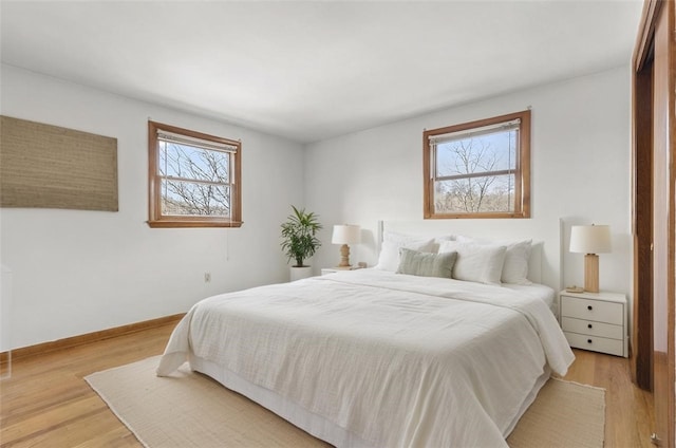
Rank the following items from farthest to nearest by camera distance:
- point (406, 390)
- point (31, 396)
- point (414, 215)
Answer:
point (414, 215) → point (31, 396) → point (406, 390)

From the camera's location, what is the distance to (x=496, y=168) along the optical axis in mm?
3641

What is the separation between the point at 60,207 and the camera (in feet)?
9.98

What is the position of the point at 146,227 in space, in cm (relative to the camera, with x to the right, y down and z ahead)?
(-210, 4, 366)

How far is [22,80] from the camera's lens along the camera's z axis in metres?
2.87

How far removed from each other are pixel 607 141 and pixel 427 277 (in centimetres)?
200

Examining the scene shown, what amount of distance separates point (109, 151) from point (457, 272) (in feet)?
11.9

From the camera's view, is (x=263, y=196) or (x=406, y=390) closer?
(x=406, y=390)

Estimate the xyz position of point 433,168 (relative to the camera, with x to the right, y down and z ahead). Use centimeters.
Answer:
(117, -68, 410)

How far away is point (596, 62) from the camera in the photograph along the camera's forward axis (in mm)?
2848

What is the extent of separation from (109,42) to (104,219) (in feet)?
5.55

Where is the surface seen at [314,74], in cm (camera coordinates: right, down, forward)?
(-21, -135, 301)

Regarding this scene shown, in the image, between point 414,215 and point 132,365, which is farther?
point 414,215

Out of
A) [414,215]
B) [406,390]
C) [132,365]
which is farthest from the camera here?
[414,215]

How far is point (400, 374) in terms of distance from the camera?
1411mm

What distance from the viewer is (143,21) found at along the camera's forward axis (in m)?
2.22

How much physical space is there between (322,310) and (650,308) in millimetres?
2123

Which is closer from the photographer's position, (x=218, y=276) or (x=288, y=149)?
(x=218, y=276)

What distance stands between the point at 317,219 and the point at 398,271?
2219 millimetres

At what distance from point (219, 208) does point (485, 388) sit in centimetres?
385

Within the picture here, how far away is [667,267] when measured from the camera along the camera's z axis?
1.16 m

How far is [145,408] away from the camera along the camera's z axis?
2.00 metres

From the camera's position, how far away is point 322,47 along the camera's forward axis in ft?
8.33
